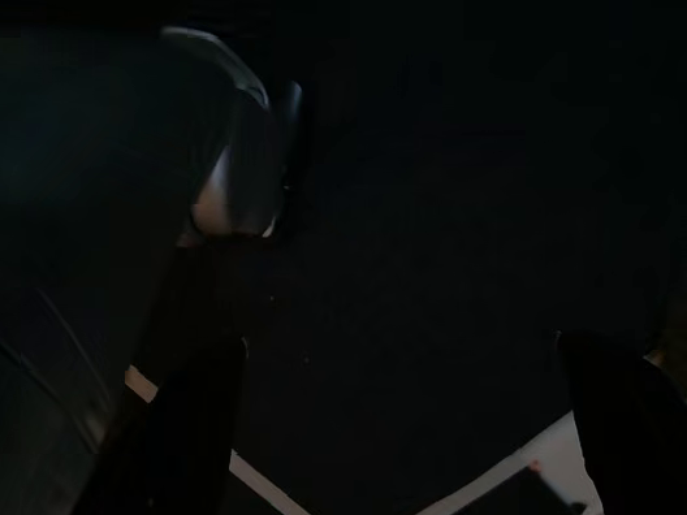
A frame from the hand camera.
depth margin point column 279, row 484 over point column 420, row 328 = 9.0 centimeters.
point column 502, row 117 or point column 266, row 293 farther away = Point column 266, row 293.
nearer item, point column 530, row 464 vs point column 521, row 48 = Point column 521, row 48.
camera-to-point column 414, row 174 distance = 52.7 centimeters.
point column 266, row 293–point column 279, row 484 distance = 26.4 centimeters.
